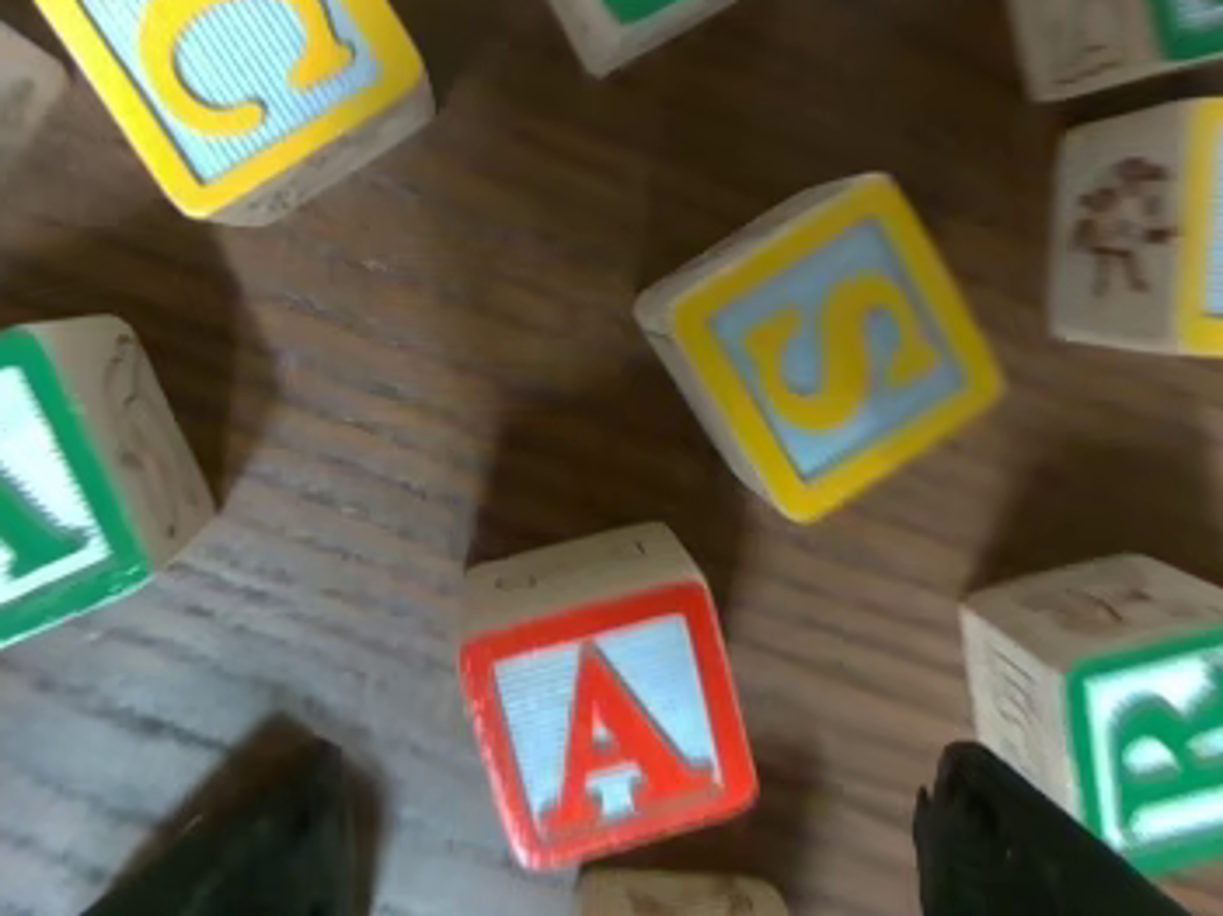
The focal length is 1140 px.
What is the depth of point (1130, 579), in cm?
15.6
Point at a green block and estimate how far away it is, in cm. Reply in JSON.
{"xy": [1182, 701], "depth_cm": 13.7}
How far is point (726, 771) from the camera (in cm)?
13.0
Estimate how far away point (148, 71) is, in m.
0.114
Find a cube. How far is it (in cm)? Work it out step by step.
Pixel: (810, 325)
Opposite edges: (750, 227), (901, 465)
Size in pixels = √((901 − 750)² + (465 − 227)²) = 282 px
Actual size ≈ 3.2 cm
Depth = focal length × actual size / size in pixels = 1140 × 3.2 / 282 = 12.9 cm
